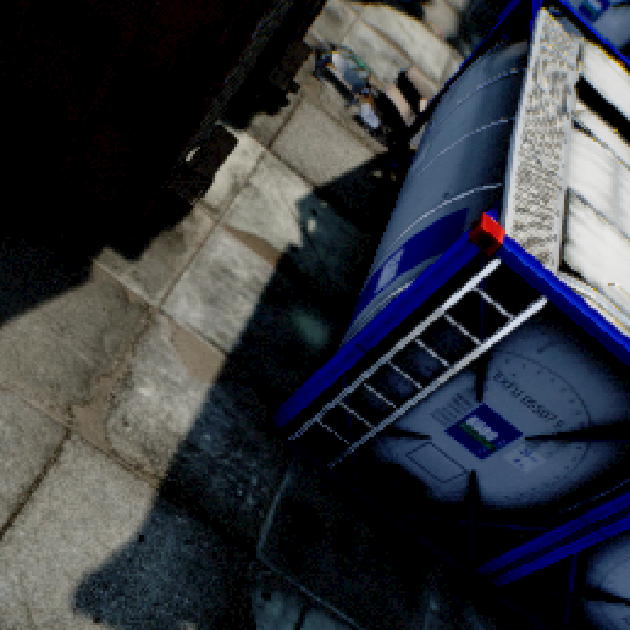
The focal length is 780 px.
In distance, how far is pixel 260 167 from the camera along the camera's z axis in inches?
435

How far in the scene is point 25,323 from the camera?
23.0 feet

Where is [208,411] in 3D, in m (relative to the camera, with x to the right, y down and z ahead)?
(-1.08, 0.99, 7.73)

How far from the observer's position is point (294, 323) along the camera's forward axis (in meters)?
9.43

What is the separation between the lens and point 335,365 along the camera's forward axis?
7408 millimetres

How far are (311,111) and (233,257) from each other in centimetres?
420

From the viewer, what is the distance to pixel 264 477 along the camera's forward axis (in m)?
7.64

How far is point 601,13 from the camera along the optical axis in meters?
20.2

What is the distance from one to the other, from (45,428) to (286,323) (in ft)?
11.8

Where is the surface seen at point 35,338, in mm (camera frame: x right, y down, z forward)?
(-2574, 223, 6986)

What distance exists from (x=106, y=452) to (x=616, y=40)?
17650 mm

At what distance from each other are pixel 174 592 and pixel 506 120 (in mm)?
6343

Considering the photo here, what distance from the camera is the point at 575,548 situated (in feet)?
26.1

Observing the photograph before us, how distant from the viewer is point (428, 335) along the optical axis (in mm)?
7187

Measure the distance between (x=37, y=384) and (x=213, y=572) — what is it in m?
2.29

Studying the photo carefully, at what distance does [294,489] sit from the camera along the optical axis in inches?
306

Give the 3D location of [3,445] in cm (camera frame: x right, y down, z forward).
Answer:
(-257, 107, 609)
